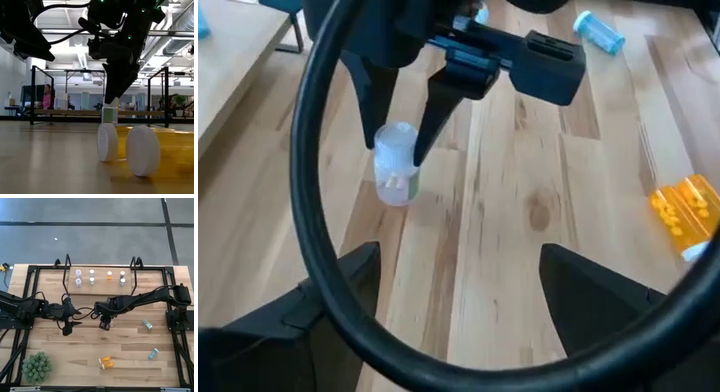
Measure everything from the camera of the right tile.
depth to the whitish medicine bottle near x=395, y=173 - 0.248 metres.
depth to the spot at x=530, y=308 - 0.251 metres.
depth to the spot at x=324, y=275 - 0.063 metres.
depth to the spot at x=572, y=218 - 0.302 metres.
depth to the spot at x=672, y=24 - 0.516 metres.
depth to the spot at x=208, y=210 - 0.259 metres.
